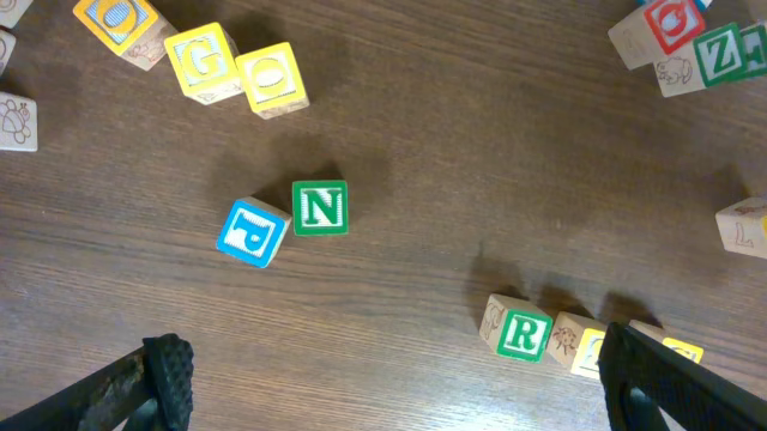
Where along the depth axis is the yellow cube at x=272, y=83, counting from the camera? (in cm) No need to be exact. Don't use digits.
twenty-one centimetres
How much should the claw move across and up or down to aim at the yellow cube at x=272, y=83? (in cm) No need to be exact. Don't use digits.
left: six centimetres, then up: four centimetres
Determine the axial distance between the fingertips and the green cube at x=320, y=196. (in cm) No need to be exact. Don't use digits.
thirteen centimetres
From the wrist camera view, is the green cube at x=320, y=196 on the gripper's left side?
yes
